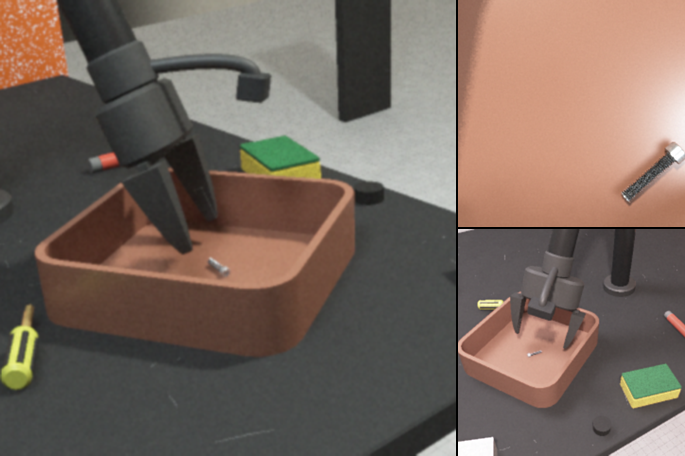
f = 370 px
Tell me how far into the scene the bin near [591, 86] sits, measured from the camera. In camera coordinates, the bin near [591, 86] has a depth of 15.3 centimetres.
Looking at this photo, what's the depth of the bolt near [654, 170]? The bolt near [654, 170] lies at roughly 15.0 centimetres from the camera.
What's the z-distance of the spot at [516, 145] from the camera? Relative to the camera, the spot at [516, 145] sits at a depth of 15.4 centimetres.
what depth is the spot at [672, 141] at Measured from the camera, the spot at [672, 141] is 15.6 centimetres away.
